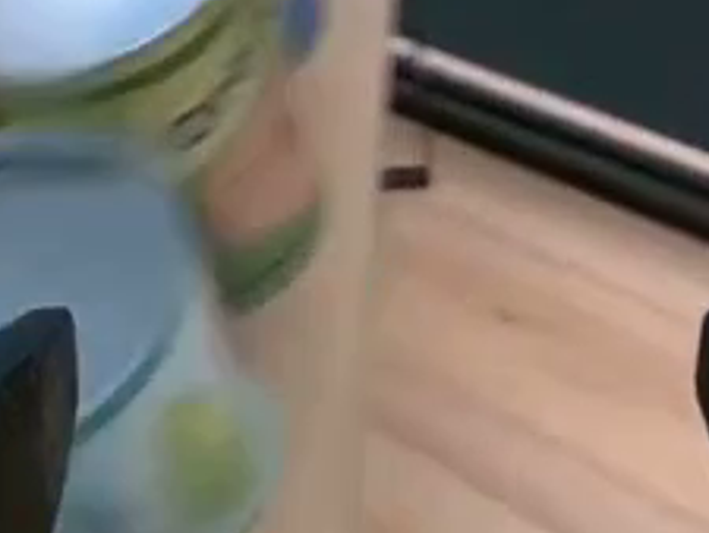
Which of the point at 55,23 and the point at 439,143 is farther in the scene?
the point at 439,143

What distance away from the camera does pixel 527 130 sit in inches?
17.27

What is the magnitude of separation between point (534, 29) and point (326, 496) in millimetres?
1396

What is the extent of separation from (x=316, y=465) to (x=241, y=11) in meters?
0.106

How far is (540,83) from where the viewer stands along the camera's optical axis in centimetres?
148.3

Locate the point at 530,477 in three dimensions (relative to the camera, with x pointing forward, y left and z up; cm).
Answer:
(38.0, -6.3, -7.5)

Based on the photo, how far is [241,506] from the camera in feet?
0.736

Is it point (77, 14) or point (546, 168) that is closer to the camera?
point (77, 14)

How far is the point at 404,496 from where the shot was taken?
0.382 meters

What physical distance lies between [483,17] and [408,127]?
3.806ft

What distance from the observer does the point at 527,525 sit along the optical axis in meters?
0.372

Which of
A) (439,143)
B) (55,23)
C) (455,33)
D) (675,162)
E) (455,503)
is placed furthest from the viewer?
(455,33)

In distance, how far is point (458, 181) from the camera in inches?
17.54

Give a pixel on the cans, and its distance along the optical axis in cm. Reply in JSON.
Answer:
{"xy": [48, 7], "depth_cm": 18.6}

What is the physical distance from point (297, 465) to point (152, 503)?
0.052m

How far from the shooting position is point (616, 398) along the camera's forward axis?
39.0 cm

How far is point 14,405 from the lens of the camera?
0.087m

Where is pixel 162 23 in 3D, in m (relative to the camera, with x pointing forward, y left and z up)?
(0.181, 0.035, 0.044)
